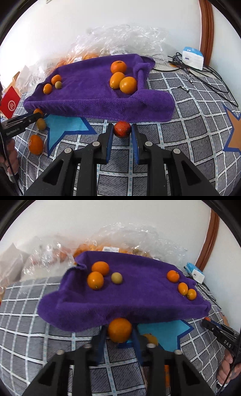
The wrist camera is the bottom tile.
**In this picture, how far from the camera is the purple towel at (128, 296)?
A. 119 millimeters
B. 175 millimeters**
B

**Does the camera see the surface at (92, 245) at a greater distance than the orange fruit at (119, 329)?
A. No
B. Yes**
B

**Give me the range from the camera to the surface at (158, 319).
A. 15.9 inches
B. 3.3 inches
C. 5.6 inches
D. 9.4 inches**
C

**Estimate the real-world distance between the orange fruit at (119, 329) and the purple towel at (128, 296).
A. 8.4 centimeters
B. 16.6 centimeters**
A

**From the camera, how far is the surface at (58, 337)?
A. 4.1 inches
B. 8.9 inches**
A

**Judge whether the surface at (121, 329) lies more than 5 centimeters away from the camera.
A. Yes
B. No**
A

